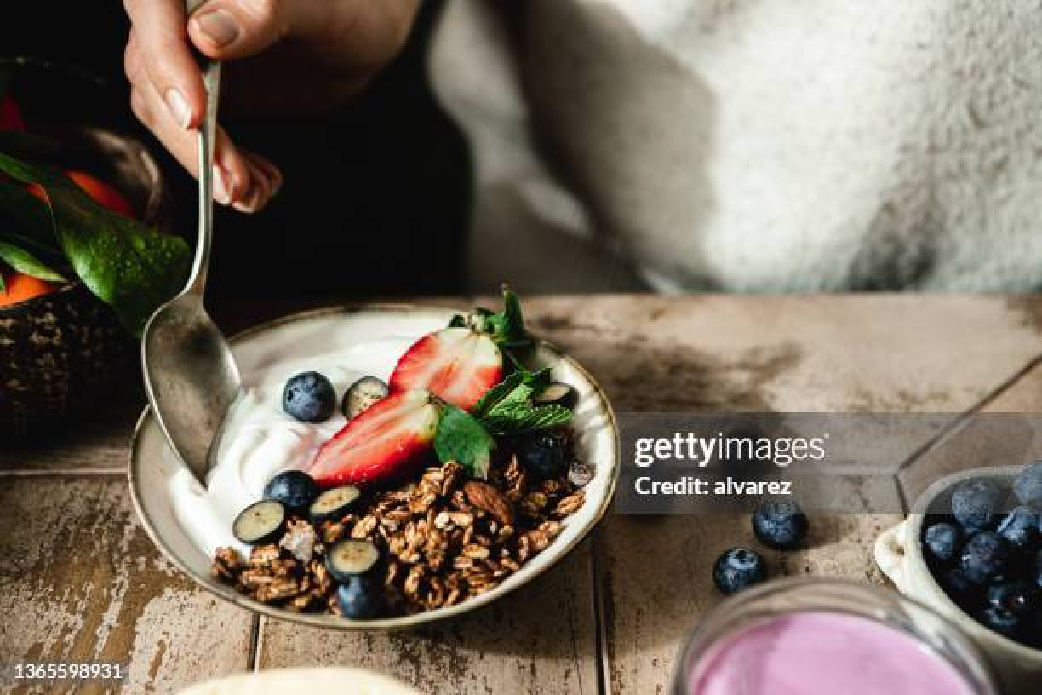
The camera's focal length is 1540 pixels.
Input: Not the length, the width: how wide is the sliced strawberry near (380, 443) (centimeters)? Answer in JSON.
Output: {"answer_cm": 2.6}
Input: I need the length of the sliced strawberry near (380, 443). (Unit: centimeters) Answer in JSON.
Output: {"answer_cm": 4.8}
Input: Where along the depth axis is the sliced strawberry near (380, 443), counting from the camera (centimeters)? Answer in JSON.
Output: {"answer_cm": 51.9}
